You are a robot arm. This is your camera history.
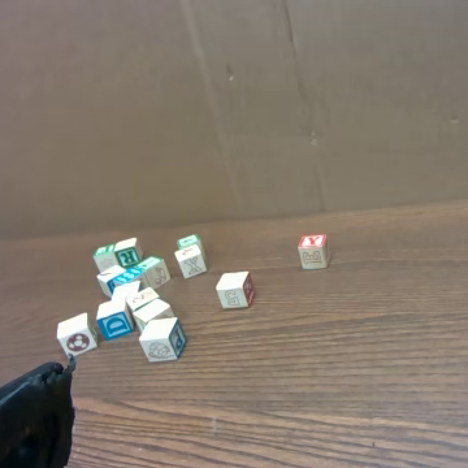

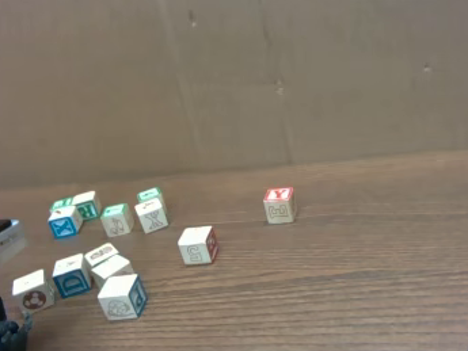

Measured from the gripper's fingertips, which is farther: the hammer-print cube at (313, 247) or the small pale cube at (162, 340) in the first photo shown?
hammer-print cube
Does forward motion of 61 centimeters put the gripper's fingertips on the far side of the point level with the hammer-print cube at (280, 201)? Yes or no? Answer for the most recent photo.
Yes
